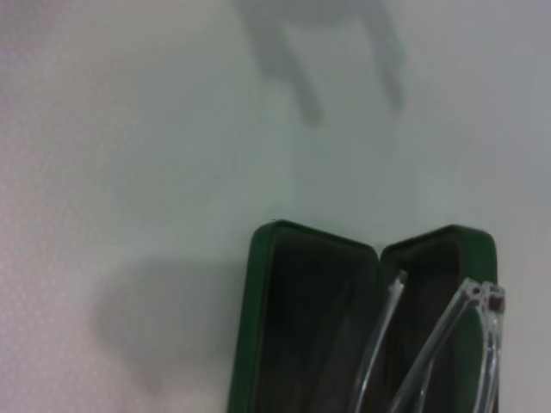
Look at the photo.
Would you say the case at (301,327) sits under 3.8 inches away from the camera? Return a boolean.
False
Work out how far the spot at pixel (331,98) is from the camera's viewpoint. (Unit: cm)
Roughly 27.8 centimetres.
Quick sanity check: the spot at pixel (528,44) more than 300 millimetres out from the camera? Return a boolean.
True
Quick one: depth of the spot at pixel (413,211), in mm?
The camera is 294 millimetres from the spot at pixel (413,211).
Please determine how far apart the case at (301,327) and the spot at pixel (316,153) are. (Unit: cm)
It comes to 9.1 centimetres.
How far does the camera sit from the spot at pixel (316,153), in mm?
264 millimetres, roughly.
